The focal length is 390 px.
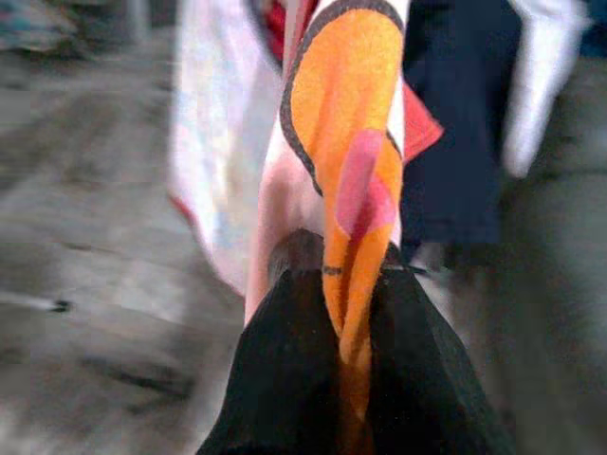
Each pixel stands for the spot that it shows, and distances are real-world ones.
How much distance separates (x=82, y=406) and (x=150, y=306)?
232 millimetres

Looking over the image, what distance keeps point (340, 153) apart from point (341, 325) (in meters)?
0.027

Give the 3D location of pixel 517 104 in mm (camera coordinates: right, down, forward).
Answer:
(208, -115, 372)

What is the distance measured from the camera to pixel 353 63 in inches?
2.41

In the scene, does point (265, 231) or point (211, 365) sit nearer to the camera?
point (265, 231)

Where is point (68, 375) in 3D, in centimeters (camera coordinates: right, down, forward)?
(-48.4, 31.5, 78.7)

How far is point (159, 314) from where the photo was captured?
0.887 metres

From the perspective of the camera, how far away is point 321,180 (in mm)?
65

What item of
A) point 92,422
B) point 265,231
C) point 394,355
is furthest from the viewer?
point 92,422

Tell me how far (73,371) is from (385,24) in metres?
0.943

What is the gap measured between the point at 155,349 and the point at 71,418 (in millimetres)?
191

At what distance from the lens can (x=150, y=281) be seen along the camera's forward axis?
37.45 inches

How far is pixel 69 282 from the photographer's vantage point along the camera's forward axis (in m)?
0.911

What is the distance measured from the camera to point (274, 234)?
0.102 metres

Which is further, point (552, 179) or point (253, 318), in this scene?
point (552, 179)

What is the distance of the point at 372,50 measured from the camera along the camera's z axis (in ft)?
0.198

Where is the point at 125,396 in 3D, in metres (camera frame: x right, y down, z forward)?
(-0.363, 0.354, 0.779)

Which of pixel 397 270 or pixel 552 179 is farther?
pixel 552 179

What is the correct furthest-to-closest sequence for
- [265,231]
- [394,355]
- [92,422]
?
[92,422], [265,231], [394,355]

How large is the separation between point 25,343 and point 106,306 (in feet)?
0.544

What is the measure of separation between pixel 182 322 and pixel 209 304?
0.244ft

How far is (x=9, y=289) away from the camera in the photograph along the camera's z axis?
2.881 feet

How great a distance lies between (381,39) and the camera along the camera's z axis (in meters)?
0.060
